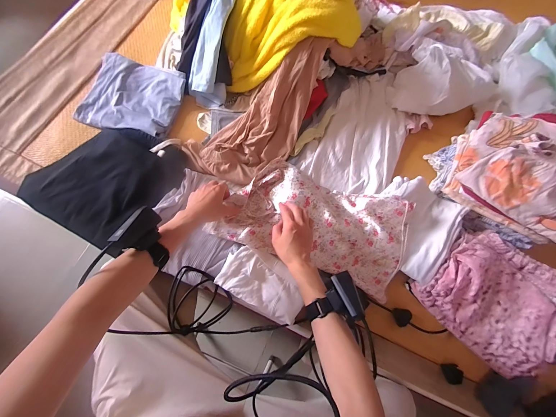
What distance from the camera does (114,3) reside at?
2.364 feet

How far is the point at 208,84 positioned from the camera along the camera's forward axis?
0.594 m

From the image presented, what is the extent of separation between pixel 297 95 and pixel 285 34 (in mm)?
122

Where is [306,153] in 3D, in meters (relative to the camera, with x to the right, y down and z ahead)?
(0.075, -0.144, 0.636)

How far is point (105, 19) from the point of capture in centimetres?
70.0

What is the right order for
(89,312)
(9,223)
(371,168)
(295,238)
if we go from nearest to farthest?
1. (89,312)
2. (295,238)
3. (371,168)
4. (9,223)

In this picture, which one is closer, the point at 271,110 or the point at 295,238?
the point at 295,238

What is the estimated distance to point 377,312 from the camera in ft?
1.854

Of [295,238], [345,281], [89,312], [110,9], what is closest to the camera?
[89,312]

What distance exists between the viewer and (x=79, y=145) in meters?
0.596

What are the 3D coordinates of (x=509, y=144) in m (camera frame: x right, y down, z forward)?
(0.476, -0.131, 0.502)

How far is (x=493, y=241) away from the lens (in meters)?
0.549

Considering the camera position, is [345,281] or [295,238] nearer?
[345,281]

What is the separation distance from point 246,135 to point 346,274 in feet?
1.310

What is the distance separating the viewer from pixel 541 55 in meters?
0.717

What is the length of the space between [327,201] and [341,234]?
9.0cm

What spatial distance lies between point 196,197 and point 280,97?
0.314 m

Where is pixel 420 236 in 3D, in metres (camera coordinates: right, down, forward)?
(0.330, 0.065, 0.563)

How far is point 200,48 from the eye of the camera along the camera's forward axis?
22.80 inches

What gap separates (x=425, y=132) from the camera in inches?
27.96

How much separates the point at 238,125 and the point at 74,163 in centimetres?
38.0

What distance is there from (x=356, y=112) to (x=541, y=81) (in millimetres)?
564
